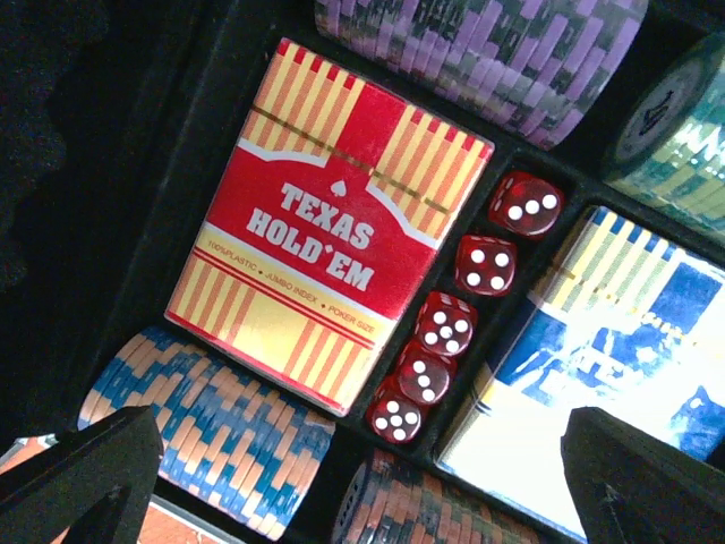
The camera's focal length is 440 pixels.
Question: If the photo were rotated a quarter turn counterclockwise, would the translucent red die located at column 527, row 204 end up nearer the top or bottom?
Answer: Top.

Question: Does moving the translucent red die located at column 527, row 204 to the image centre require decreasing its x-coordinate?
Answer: Yes.

